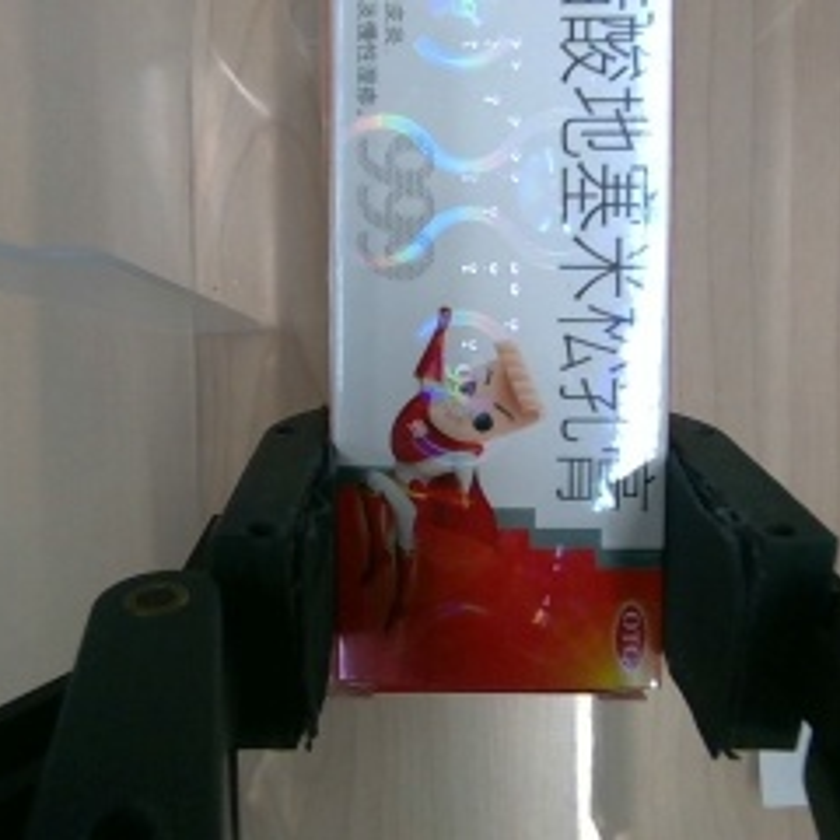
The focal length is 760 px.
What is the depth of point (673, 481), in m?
0.087
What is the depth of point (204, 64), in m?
0.160
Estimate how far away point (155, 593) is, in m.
0.071
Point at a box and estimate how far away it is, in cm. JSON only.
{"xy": [505, 264], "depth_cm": 8.9}
